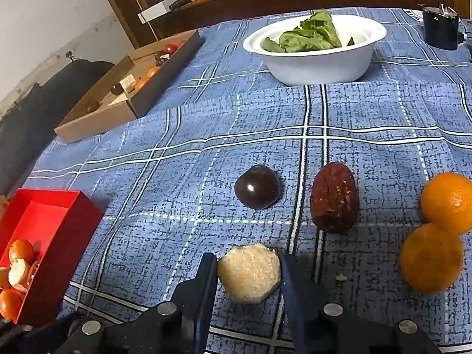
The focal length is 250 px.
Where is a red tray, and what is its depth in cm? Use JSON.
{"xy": [58, 233], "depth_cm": 17.0}
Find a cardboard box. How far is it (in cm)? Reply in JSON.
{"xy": [79, 125], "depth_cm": 33.2}
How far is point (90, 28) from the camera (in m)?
1.062
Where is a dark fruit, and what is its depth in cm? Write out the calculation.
Location: (258, 188)
Opposite edges: (241, 202), (276, 174)
Size in pixels = √((276 - 241)² + (202 - 174)²) = 45 px
Actual size ≈ 2.8 cm
Distance from the camera = focal length · actual size / size in pixels = 250 · 2.8 / 45 = 15.6 cm
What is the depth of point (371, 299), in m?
0.107
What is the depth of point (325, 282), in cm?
12.2
